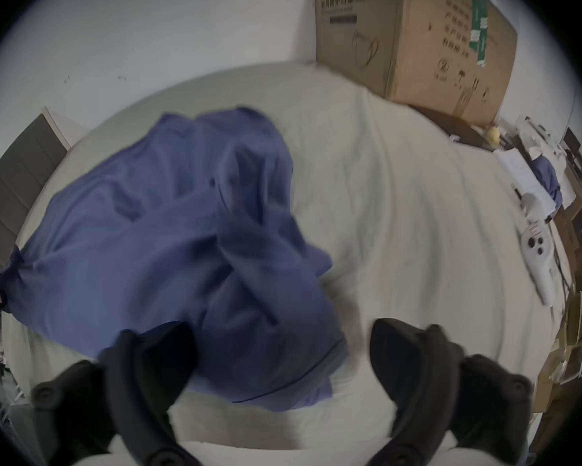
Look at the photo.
Comparing how far the surface at 370,150 and the surface at 424,229 are from the camera, the nearer is the surface at 424,229.
The surface at 161,206 is at a depth of 151mm.
From where the picture was taken, the surface at 361,154 is about 201mm away.
In the real scene, the surface at 424,229 and the surface at 351,386 are separated by 141mm, point to point.
In camera coordinates, the surface at 265,388 has a depth of 75mm.
Measured from the camera, the surface at 351,373 is 93mm away.
The direct distance between the surface at 161,206 and the surface at 361,154 works out to 221mm.
The surface at 351,386 lies at roughly 89mm from the camera.
